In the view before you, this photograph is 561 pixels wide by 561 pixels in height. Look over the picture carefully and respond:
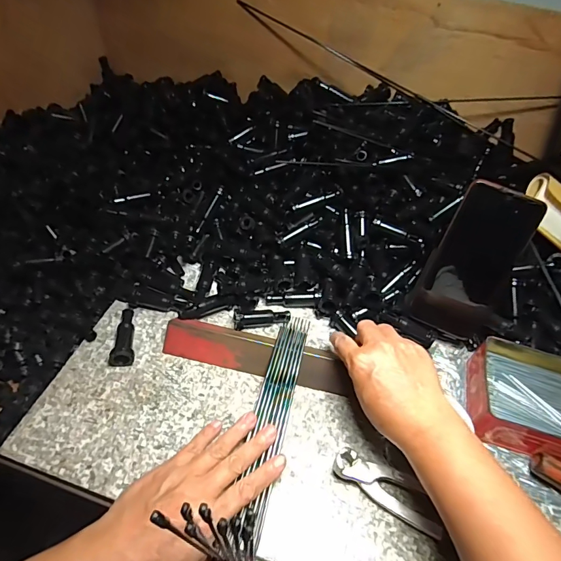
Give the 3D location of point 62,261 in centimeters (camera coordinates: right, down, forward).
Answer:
(-25.1, -2.2, 46.8)

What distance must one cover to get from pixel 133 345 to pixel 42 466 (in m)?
0.136

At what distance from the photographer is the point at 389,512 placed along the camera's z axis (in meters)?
0.361

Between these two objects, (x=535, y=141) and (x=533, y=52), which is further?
(x=535, y=141)

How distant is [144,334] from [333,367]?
214mm

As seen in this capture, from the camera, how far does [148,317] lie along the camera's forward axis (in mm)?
476

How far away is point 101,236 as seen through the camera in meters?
0.495

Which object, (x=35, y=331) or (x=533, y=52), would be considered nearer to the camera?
(x=35, y=331)

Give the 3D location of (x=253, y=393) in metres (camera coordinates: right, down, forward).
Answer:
(-0.028, 0.118, 0.423)

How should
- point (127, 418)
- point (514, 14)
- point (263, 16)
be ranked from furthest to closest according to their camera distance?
point (263, 16), point (514, 14), point (127, 418)

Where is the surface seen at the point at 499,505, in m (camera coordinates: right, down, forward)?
(0.148, 0.152, 0.274)

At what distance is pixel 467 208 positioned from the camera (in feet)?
1.408

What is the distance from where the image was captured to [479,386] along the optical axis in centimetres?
41.9

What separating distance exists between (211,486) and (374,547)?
0.147 m

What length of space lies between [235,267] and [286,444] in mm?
224

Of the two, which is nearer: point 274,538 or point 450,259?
point 274,538

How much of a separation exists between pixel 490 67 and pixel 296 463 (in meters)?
0.574

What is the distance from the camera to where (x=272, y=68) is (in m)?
0.649

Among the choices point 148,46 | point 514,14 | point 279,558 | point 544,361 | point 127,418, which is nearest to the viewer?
point 279,558

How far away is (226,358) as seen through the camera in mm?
438

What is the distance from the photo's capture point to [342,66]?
2.023 ft

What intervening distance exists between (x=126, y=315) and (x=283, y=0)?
492mm

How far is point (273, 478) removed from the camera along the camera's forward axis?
35.5cm
